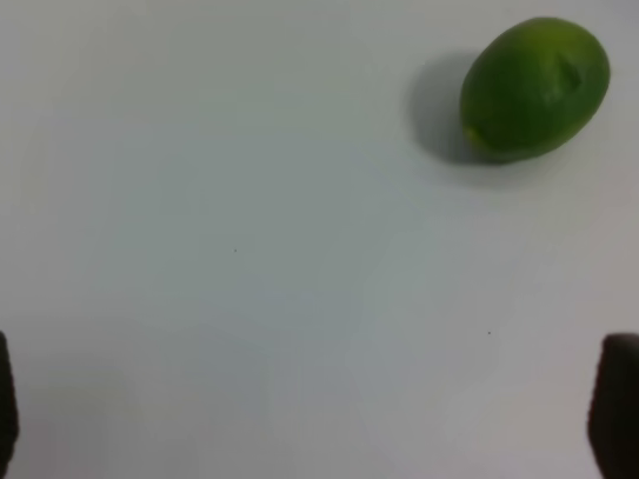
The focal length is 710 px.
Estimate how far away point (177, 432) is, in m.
0.337
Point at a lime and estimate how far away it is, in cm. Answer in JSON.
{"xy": [534, 87], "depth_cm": 35.9}
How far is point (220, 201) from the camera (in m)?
0.399
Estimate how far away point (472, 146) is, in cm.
39.7
